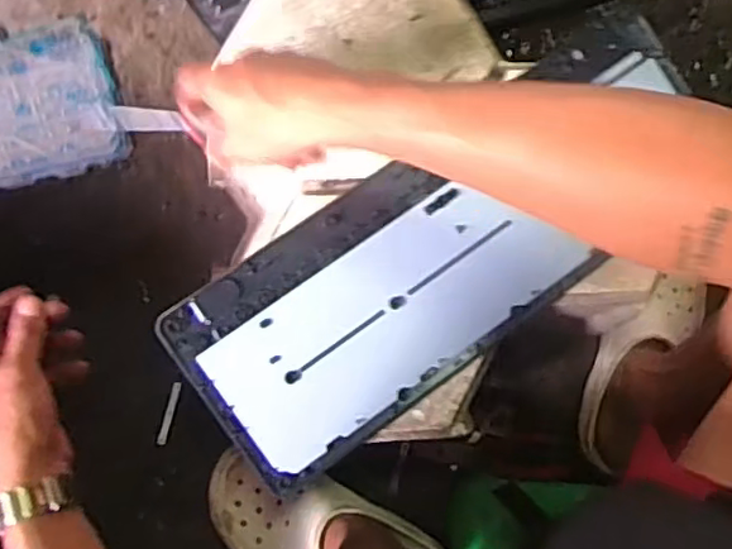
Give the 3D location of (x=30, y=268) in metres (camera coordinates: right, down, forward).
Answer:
(-0.333, -0.006, 0.763)

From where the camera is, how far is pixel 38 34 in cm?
75.8

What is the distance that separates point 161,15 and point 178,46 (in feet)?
0.112

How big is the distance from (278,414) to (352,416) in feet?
0.175

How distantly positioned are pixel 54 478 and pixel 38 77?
0.423 meters

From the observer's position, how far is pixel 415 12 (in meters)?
0.579

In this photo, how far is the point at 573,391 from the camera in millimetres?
808

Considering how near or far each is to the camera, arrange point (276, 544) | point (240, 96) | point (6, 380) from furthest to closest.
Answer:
1. point (276, 544)
2. point (6, 380)
3. point (240, 96)

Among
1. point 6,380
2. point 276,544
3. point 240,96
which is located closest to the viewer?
point 240,96

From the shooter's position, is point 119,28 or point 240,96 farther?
point 119,28

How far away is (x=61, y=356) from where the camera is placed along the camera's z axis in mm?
601

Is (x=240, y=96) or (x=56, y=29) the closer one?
(x=240, y=96)

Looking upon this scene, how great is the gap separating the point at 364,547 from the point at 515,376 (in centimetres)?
24.6

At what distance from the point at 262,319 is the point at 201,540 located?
36.7cm

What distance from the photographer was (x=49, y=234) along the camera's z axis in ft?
2.529

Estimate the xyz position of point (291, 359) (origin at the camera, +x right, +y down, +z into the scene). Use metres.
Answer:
(-0.054, 0.062, 0.550)

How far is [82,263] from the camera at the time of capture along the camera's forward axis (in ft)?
2.556

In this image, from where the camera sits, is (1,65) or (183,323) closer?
(183,323)

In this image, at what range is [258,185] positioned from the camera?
0.710 m

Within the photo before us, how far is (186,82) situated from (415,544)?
1.545 feet

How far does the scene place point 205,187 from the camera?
31.11 inches

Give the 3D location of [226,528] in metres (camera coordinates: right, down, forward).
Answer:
(-0.134, 0.246, 0.742)

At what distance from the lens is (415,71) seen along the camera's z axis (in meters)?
0.568
